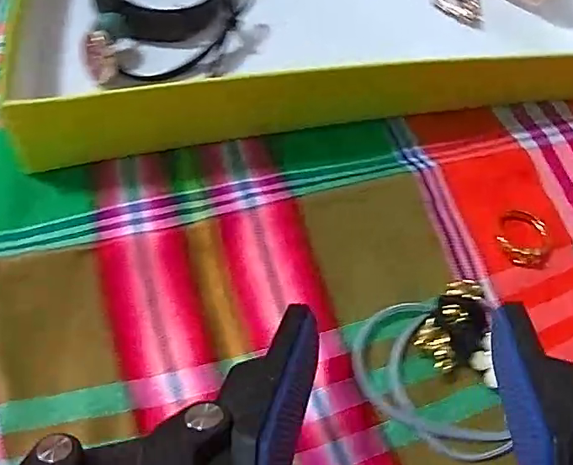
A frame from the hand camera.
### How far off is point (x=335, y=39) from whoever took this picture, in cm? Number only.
20.6

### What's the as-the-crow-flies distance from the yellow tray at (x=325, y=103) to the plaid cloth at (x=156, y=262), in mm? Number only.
76

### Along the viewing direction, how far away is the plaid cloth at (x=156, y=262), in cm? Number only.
15.3

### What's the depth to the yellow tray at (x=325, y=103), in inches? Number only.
6.7

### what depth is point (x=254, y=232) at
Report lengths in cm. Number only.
16.0

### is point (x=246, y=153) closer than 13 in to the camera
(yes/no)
Yes

